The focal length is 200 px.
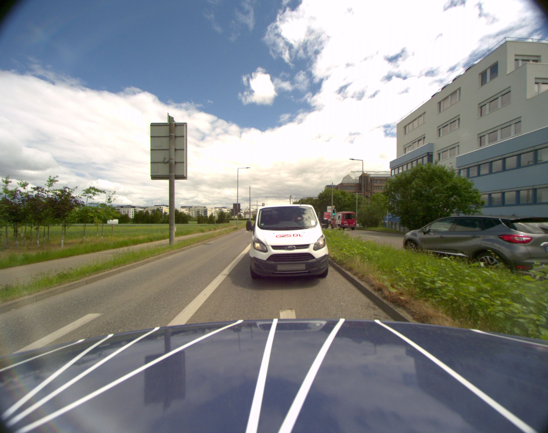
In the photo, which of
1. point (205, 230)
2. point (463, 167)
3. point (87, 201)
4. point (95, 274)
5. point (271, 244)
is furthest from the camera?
point (205, 230)

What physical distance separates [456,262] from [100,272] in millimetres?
9548

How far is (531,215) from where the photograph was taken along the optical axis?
59.7ft

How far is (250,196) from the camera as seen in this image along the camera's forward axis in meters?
57.3

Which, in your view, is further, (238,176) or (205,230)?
(205,230)

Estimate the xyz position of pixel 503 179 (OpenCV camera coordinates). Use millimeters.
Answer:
(24105, -3868, 20556)

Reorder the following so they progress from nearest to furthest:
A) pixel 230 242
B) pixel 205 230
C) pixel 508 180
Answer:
pixel 230 242 → pixel 508 180 → pixel 205 230

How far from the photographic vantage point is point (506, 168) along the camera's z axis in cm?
2066

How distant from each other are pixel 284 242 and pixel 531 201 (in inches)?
1089

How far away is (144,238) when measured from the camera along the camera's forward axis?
63.2 ft

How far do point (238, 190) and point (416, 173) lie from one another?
24510mm

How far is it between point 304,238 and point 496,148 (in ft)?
97.5

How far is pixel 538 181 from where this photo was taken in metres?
17.8

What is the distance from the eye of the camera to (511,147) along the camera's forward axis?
19.9 metres

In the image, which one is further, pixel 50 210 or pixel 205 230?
pixel 205 230

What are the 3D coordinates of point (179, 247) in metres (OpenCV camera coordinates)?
(-5.06, 1.67, 10.57)

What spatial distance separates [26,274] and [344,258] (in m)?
12.9

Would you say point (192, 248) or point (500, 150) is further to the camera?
point (500, 150)

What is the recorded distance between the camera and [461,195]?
14.0 meters

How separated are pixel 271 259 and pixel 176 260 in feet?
19.6

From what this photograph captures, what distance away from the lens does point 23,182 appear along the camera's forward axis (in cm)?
1852

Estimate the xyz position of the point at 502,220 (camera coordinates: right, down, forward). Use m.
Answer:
(24.96, 0.46, 21.23)

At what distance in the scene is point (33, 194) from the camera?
61.5 ft
